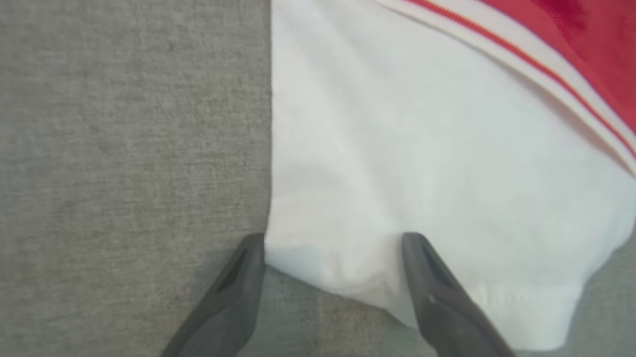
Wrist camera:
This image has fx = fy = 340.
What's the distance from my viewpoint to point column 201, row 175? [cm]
I'd say 9.7 cm.

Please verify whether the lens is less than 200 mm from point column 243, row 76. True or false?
True.

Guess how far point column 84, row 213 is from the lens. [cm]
Its depth is about 8.9 cm.

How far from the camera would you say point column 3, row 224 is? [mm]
Close to 85 mm.

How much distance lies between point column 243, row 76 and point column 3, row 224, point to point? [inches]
Roughly 2.8 in in a straight line.

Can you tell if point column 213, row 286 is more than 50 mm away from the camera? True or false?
True.

